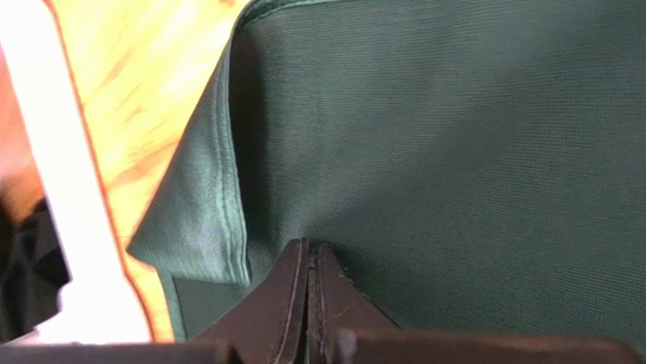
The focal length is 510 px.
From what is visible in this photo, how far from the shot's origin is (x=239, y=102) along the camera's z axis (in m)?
0.16

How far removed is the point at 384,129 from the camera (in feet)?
0.41

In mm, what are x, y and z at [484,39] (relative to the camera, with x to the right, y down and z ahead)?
(33, -29, 104)

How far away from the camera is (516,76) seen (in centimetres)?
10.2

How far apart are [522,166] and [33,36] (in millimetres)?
249

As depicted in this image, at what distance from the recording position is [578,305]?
10.6 centimetres

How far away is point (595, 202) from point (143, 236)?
0.551 feet

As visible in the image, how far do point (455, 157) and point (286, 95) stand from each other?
55mm

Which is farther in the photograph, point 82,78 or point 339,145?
point 82,78

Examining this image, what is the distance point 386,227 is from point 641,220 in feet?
0.19

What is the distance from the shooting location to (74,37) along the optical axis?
24.2 centimetres

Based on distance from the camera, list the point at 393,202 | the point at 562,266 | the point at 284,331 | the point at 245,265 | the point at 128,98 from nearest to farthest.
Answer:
the point at 284,331, the point at 562,266, the point at 393,202, the point at 245,265, the point at 128,98

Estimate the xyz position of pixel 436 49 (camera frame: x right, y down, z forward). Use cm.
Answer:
(2.5, -2.9, 11.2)

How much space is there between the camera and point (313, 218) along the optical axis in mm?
151

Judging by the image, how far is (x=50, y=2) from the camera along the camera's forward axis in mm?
253

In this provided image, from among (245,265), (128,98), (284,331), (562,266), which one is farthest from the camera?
(128,98)

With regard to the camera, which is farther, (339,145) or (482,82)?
(339,145)

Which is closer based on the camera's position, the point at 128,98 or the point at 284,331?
the point at 284,331

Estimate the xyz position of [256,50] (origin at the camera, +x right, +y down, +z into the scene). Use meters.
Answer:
(-0.020, -0.039, 0.150)

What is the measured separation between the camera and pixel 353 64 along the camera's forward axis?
12.8 centimetres

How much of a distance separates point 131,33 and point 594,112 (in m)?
0.17

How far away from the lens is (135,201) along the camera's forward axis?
242 mm

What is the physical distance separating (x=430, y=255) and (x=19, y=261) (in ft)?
0.92
